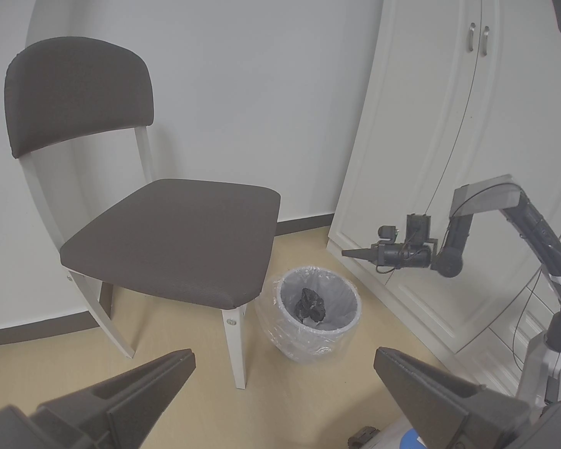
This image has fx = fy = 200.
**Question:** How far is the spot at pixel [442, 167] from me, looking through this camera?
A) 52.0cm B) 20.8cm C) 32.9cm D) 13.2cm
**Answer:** A

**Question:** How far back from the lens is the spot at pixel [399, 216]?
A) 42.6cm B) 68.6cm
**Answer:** B

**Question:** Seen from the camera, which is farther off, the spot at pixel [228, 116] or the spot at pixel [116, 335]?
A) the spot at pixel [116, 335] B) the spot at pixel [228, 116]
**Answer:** B

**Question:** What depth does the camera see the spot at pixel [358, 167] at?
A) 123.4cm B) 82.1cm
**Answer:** B

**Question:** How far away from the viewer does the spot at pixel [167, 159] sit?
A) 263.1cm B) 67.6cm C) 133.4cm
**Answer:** B

